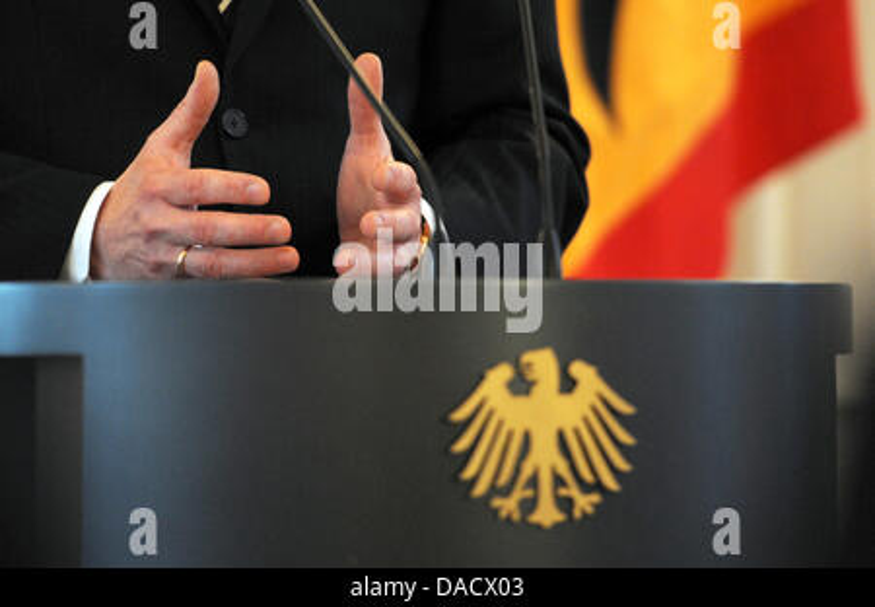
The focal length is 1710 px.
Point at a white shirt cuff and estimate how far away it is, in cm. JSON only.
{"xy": [84, 238], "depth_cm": 128.4}
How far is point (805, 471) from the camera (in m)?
0.95
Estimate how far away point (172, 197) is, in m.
1.25
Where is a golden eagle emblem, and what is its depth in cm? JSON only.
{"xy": [543, 438], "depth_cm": 90.6}
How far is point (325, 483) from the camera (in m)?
0.90
